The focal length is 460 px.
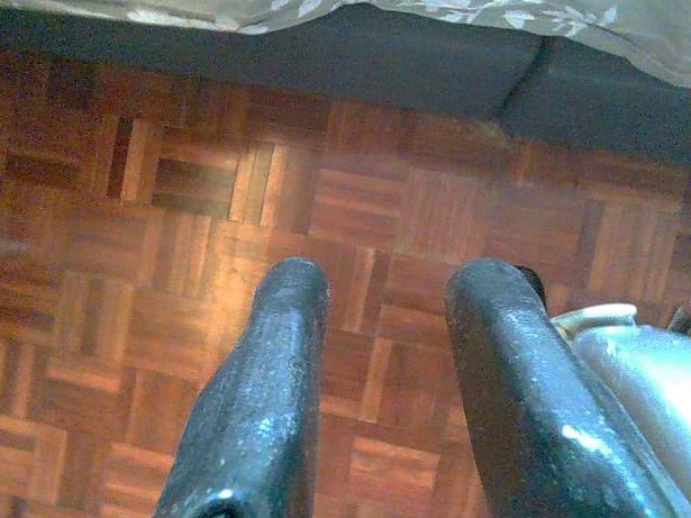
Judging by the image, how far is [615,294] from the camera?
638mm

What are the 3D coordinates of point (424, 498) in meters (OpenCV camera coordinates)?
(0.120, 0.365, 0.688)

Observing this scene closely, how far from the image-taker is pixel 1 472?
30.81 inches

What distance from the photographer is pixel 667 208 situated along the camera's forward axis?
0.624m

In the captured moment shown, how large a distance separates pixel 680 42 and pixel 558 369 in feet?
1.277

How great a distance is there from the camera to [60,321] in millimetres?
755

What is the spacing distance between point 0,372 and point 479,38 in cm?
88.0

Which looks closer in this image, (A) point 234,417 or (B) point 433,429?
(A) point 234,417

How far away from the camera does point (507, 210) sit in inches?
25.94

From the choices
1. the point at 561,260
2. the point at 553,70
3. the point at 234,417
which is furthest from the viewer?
the point at 561,260

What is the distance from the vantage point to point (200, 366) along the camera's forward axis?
0.725 metres

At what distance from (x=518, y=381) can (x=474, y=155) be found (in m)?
0.648

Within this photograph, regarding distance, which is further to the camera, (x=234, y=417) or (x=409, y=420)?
(x=409, y=420)

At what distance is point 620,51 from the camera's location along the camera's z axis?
0.365 m

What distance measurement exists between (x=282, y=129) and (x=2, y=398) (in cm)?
65.1

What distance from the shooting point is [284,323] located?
0.069m

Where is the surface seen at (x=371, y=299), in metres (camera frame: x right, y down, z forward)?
(0.040, 0.061, 0.691)

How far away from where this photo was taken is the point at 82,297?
749 millimetres

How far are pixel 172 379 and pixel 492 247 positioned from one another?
539 mm

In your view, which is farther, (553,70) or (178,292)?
(178,292)

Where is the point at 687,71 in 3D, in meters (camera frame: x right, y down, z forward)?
(0.277, -0.152, 0.363)

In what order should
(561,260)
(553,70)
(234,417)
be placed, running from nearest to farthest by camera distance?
(234,417)
(553,70)
(561,260)

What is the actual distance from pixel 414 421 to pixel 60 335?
590mm
